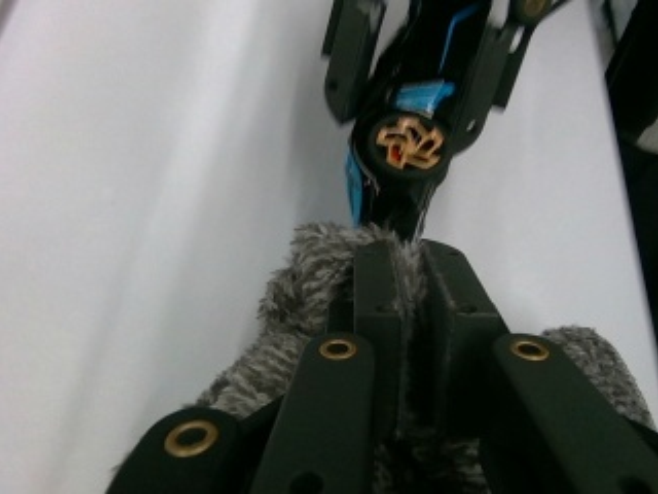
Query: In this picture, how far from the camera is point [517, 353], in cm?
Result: ~6.6 centimetres.
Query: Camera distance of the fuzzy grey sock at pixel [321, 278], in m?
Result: ~0.094 metres.
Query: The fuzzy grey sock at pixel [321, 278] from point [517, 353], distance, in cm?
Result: ~4.2 centimetres.
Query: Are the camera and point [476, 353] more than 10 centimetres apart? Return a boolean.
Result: False
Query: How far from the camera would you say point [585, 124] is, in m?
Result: ~0.208 metres.
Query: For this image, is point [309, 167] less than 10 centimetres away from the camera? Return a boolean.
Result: False
